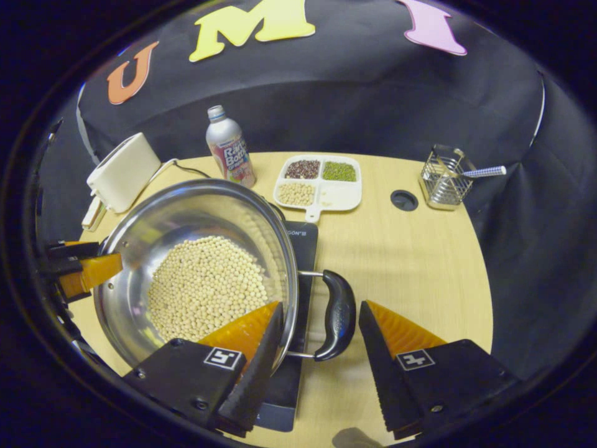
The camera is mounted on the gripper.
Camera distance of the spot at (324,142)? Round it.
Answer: 21 inches.
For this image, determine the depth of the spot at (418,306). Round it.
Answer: The depth is 8 inches.
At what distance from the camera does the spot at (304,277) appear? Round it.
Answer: The spot at (304,277) sits about 9 inches away.
